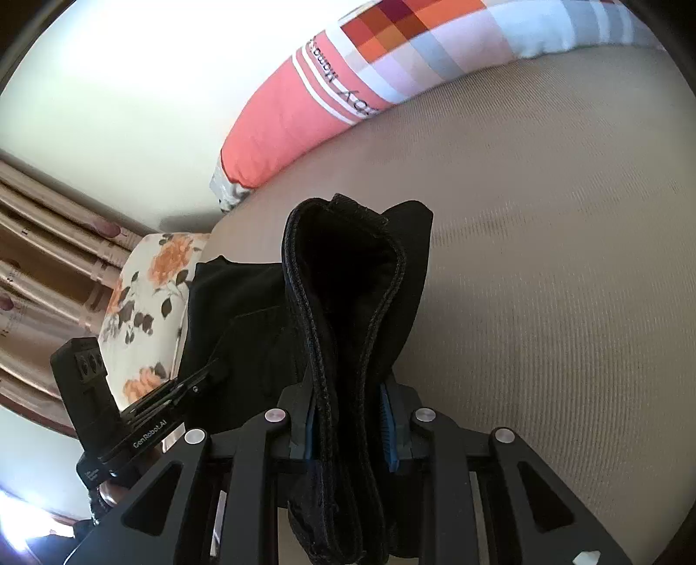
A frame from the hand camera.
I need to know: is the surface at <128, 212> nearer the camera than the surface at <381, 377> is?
no
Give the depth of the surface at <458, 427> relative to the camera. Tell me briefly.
About 7.0 centimetres.
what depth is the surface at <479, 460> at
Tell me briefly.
Around 6.3 centimetres.
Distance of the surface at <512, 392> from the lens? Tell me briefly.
About 12.8 centimetres from the camera.
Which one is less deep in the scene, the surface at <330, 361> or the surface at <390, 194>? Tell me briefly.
Closer: the surface at <330, 361>
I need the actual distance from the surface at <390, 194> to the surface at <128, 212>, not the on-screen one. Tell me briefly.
Just about 108.6 centimetres.
